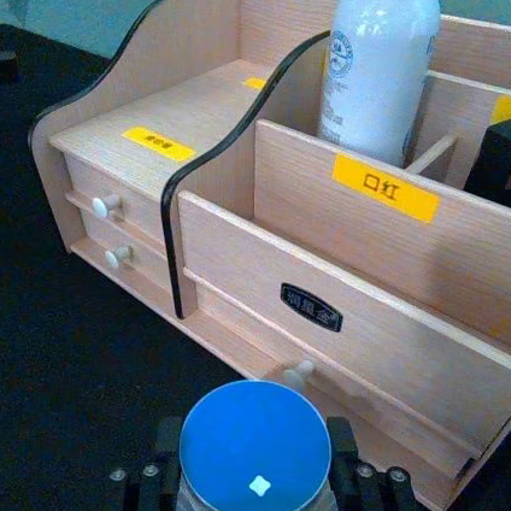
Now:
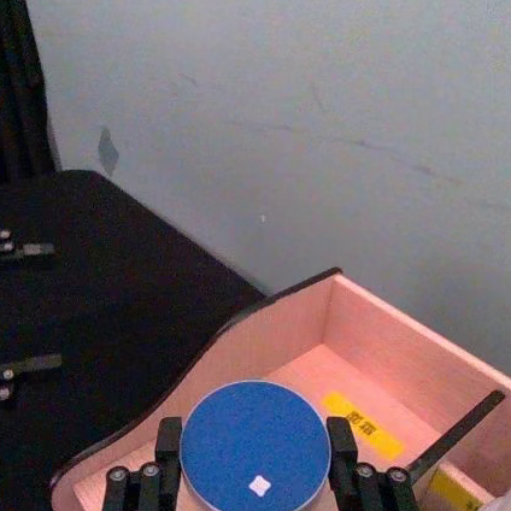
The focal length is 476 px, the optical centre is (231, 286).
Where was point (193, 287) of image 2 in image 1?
hidden
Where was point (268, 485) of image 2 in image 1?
moved
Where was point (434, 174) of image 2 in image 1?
out of view
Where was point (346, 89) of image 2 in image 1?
out of view
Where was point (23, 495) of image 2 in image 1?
[5, 223]
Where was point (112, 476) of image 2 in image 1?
on the gripper
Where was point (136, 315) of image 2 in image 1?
hidden
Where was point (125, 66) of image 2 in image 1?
out of view
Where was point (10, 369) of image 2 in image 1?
out of view
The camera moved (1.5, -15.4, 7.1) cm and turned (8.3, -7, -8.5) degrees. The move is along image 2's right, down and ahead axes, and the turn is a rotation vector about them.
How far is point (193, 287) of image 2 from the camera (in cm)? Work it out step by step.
In image 1: hidden, so can't triangulate
Depth by eye ≈ 50.5 cm
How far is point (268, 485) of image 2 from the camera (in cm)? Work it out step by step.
In image 1: it moved, so can't triangulate
Depth by eye ≈ 14.0 cm
